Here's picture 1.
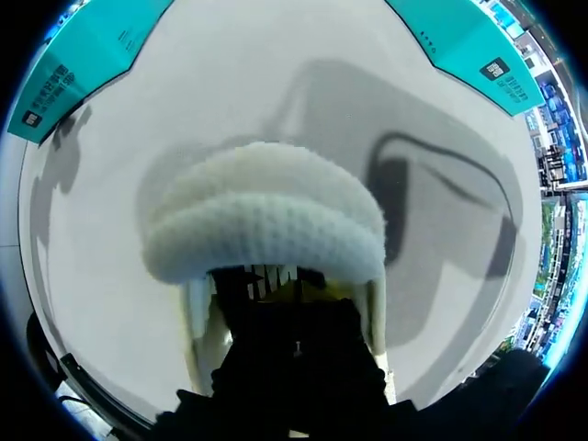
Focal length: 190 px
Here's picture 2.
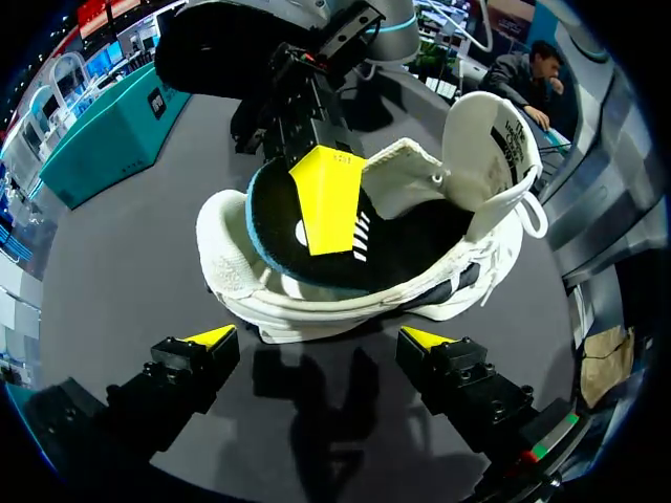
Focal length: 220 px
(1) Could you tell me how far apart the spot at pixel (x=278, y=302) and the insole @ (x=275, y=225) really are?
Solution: 3 cm.
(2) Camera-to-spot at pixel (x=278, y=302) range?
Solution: 10 cm.
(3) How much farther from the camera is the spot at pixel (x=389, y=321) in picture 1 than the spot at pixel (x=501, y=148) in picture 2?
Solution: 7 cm.
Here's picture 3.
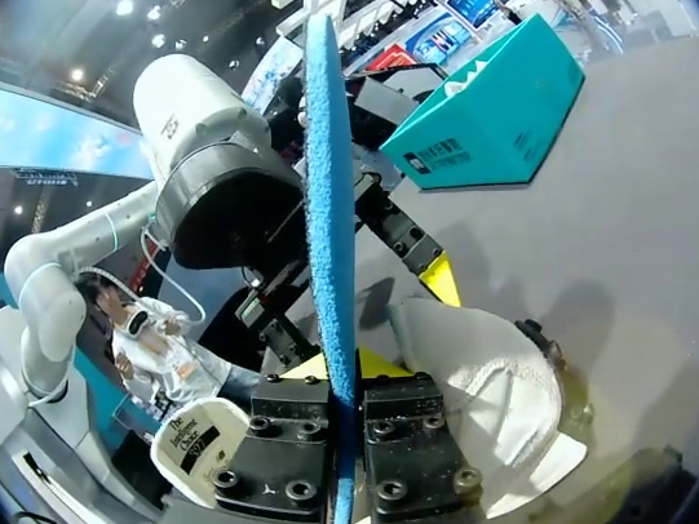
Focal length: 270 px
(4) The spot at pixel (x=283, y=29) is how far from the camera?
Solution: 504 cm.
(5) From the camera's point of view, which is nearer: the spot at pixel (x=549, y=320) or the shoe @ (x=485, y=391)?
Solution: The shoe @ (x=485, y=391).
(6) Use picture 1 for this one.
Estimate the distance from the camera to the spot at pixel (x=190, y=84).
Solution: 13 cm.
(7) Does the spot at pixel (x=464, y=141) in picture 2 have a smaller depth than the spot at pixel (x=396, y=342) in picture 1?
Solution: Yes.
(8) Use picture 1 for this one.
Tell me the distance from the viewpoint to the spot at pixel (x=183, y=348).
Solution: 13 cm.
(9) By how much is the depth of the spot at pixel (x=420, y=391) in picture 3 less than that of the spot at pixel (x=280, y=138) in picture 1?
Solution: 6 cm.
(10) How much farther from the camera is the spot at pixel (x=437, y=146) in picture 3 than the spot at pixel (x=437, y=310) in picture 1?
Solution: 23 cm.
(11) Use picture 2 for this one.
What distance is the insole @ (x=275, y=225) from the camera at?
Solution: 9 cm.
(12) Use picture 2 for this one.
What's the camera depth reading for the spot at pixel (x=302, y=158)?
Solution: 8 cm.
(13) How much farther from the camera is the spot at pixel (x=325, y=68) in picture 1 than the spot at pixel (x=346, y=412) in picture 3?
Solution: 7 cm.
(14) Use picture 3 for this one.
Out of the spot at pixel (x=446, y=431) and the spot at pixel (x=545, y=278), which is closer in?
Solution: The spot at pixel (x=446, y=431).
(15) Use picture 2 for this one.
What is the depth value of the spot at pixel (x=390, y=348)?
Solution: 17 cm.
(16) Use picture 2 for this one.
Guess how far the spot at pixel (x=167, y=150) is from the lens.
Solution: 28 cm.
